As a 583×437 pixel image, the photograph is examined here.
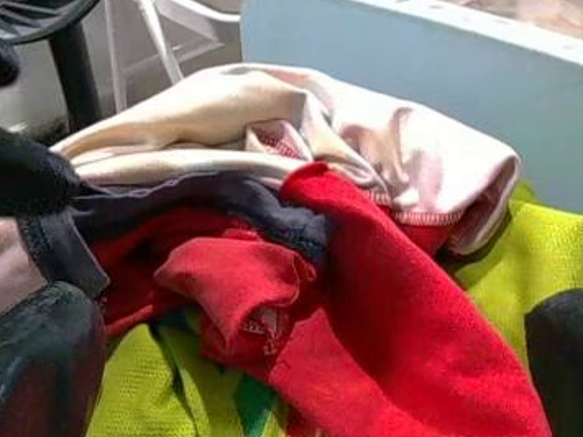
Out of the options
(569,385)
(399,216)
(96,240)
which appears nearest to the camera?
(569,385)

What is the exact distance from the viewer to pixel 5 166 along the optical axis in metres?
0.161

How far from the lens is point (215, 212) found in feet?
0.929

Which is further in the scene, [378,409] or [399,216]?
[399,216]

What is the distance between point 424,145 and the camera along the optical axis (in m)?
0.330

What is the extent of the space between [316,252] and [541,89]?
19.8 centimetres

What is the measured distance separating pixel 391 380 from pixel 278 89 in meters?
0.153

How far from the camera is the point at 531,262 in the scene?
0.310 meters

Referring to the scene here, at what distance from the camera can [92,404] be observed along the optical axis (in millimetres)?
98

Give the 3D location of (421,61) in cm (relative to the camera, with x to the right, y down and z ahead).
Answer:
(8.1, -9.7, 42.8)

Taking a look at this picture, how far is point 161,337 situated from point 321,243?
0.247ft

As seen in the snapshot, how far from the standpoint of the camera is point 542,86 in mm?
388

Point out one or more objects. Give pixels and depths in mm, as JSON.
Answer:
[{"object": "red garment", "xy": [396, 426], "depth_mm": 241}]

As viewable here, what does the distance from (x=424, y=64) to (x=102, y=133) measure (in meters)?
0.218

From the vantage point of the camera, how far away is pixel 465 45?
405mm

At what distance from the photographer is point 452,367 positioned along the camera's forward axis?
241 millimetres

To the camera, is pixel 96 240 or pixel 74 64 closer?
pixel 96 240

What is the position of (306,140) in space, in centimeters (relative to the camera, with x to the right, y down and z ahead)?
(0.7, -3.7, 32.8)
